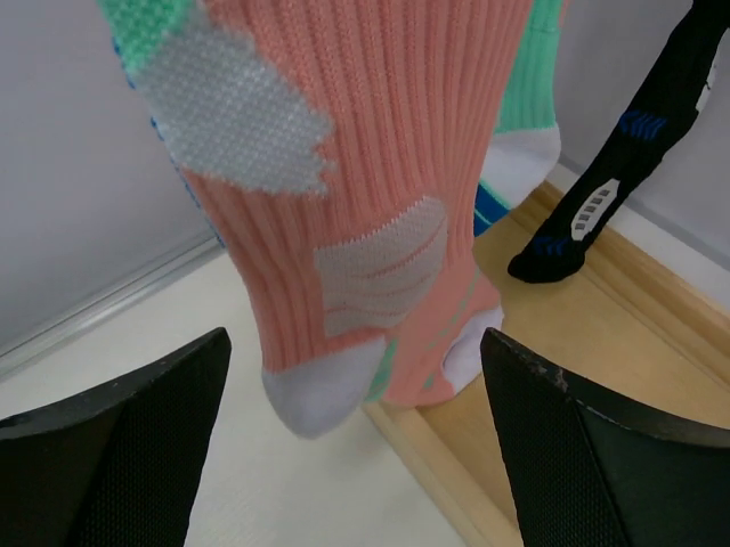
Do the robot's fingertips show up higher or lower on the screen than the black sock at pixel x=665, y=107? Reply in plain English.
In the frame, the robot's fingertips appear lower than the black sock at pixel x=665, y=107.
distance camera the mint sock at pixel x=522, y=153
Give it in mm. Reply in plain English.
It's 220mm away.
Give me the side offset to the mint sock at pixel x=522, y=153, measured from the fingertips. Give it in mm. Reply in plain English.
I'd say 82mm right.
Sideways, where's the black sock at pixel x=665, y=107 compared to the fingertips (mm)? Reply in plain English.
Approximately 185mm right.
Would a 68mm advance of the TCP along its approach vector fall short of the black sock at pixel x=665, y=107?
yep
